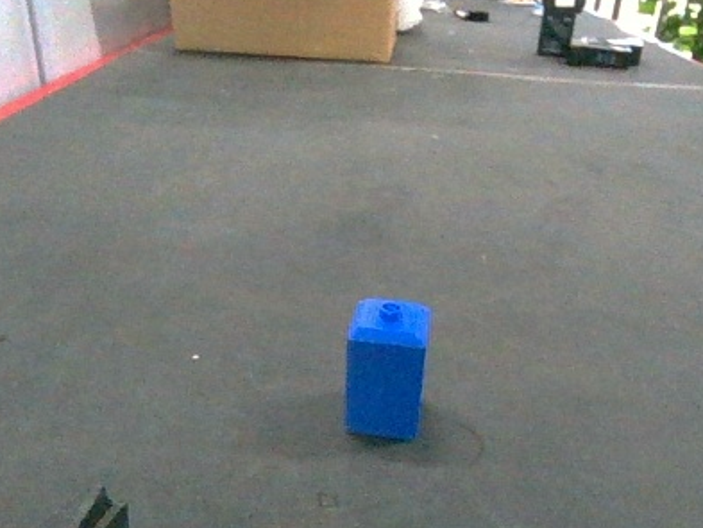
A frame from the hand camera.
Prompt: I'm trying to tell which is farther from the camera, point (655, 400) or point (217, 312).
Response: point (217, 312)

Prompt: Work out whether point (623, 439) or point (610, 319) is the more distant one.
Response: point (610, 319)

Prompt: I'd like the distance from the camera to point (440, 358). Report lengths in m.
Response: 0.517 m

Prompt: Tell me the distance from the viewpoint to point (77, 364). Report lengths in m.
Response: 0.500 m

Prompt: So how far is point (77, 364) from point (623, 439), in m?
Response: 0.366 m

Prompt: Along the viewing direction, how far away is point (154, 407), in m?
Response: 0.457 m

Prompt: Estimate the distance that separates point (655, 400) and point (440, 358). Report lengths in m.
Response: 0.149 m

